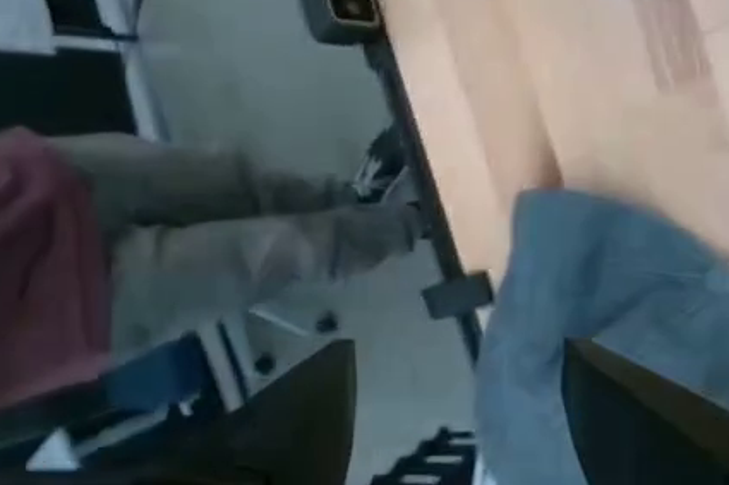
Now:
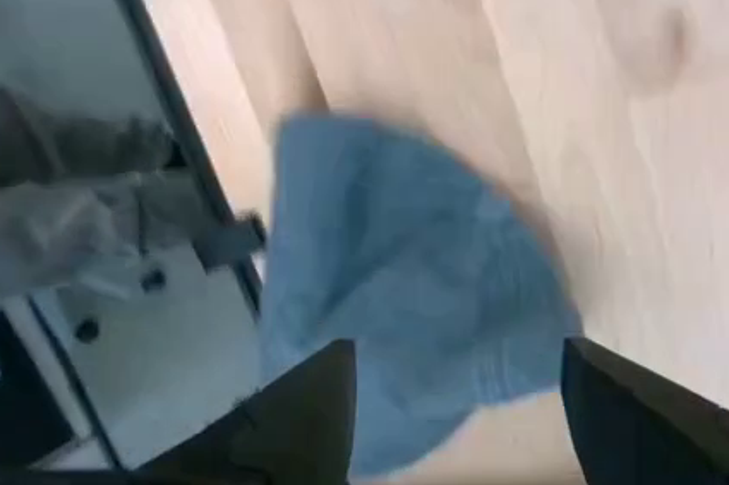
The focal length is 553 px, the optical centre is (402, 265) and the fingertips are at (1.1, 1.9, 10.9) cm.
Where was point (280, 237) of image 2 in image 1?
[514, 294]
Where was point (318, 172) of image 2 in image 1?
[557, 240]
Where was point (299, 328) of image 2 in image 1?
[531, 372]
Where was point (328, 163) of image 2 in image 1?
[567, 232]
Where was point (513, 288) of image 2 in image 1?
out of view
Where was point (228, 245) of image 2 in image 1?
[456, 299]
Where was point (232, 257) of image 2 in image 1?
[457, 310]
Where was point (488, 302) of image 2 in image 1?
[715, 362]
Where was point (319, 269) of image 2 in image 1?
[551, 324]
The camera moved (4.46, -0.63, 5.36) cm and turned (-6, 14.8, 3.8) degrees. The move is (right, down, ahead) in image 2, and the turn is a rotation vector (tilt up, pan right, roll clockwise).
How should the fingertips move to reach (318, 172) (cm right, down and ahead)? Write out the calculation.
In image 1: (557, 240)
Lens distortion: small
Without the rotation = (557, 240) rotated by (6, -14.8, -3.8) degrees = (407, 178)
Parallax in x = 407 − 318 = 89 px
Pixels from centre = 407 − 402 = 5 px
Depth = (focal length × move right − pixels from centre × move ahead) / parallax = (553 × 4.46 − 5 × 5.36) / 89 = (2466.38 − 26.8) / 89 = 2439.58 / 89 = 27.4 cm
Right of the camera = (x − centre x) × depth / focal length = (318 − 402) × 27.4 / 553 = -4.2 cm
Down from the camera = (y − centre y) × depth / focal length = (172 − 265) × 27.4 / 553 = -4.6 cm
Offset = (right, down, depth) − fingertips = (-4.2, -4.6, 27.4) − (1.1, 1.9, 10.9) = (-5.3, -6.5, 16.5) cm
Between the fingers? no
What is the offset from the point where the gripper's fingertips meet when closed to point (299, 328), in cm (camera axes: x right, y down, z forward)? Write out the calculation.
In image 1: (531, 372)
Lens distortion: small
Without the rotation = (531, 372) rotated by (6, -14.8, -3.8) degrees = (390, 307)
Parallax in x = 390 − 299 = 91 px
Pixels from centre = 390 − 402 = -12 px
Depth = (focal length × move right − pixels from centre × move ahead) / parallax = (553 × 4.46 − (-12) × 5.36) / 91 = (2466.38 − (-64.32)) / 91 = 2530.7 / 91 = 27.8 cm
Right of the camera = (x − centre x) × depth / focal length = (299 − 402) × 27.8 / 553 = -5.2 cm
Down from the camera = (y − centre y) × depth / focal length = (328 − 265) × 27.8 / 553 = 3.2 cm
Offset = (right, down, depth) − fingertips = (-5.2, 3.2, 27.8) − (1.1, 1.9, 10.9) = (-6.3, 1.3, 16.9) cm
Between the fingers? no
